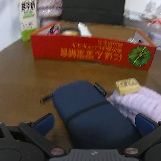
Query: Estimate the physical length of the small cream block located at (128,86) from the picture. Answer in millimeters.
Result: 35 mm.
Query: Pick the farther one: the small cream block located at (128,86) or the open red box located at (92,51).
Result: The open red box.
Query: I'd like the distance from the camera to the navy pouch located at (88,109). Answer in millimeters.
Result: 149 mm.
